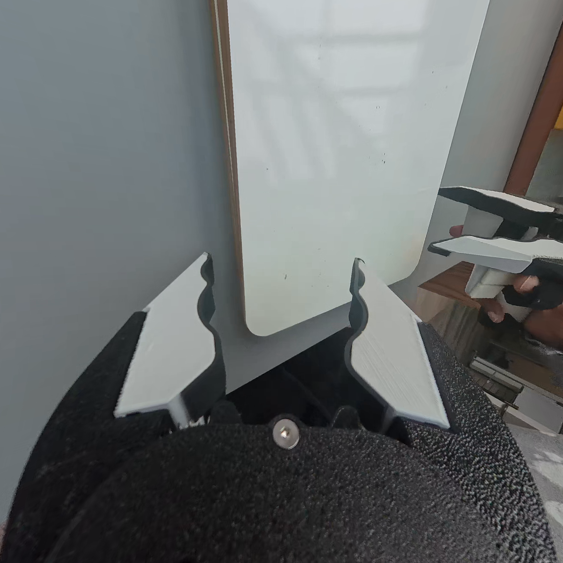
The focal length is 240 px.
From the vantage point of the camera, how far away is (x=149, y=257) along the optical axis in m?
0.14

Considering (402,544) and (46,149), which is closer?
(402,544)

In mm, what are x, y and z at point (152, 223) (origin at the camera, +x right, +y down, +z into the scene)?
(-71, -32, 130)

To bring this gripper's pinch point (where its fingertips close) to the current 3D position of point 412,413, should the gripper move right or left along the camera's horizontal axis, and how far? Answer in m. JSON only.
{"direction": "right", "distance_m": 0.033}

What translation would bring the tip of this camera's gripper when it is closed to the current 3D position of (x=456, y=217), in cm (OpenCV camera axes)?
(26.6, -8.2, 20.5)

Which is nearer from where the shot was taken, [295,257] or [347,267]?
[295,257]

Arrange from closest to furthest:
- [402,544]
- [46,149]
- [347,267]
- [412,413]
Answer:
[402,544], [412,413], [46,149], [347,267]

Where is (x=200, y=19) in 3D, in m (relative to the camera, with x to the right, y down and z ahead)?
(-0.039, -0.125, 0.112)

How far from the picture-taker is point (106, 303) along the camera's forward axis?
0.13m

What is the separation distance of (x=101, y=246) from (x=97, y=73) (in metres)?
0.07

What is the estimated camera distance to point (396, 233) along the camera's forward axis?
0.777 feet

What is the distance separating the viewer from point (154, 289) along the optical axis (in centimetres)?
14.3

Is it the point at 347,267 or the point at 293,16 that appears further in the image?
the point at 347,267

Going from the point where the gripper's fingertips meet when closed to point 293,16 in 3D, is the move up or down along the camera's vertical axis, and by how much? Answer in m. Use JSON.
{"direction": "up", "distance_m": 0.116}

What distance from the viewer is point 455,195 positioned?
26.2 centimetres

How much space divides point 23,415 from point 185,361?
0.13 m

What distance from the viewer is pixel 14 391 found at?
120mm

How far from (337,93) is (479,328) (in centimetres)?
587.8

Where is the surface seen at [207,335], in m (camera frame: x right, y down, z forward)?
(-0.025, 0.018, 0.081)

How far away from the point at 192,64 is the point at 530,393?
6.68 m

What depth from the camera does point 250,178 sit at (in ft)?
0.43

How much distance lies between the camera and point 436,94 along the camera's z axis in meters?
0.20

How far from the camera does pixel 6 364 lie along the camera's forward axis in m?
0.12

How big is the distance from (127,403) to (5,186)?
10.6cm

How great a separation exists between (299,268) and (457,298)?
833 millimetres

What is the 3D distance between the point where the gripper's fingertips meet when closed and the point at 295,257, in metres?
0.02

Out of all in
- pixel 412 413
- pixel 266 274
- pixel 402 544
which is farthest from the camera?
pixel 266 274
